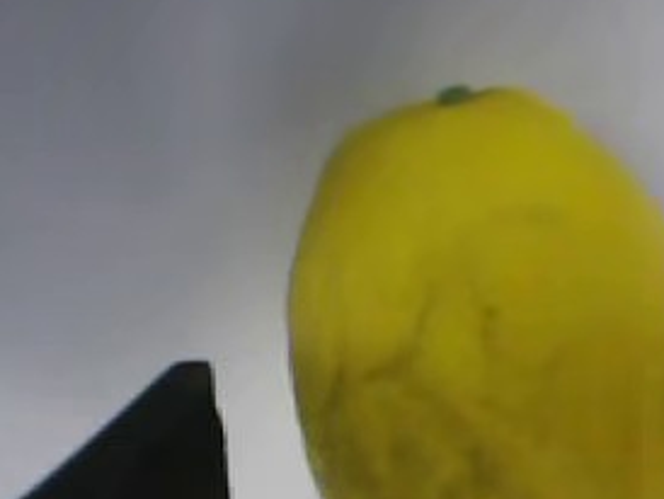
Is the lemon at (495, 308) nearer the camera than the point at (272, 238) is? Yes.
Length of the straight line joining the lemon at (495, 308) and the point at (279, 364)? ~0.054 meters
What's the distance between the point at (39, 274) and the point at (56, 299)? It's about 0.004 meters.
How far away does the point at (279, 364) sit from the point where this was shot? About 0.172 meters from the camera.
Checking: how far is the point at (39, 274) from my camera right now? Looks like 0.171 meters.
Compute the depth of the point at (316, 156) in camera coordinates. Close to 0.165 meters.
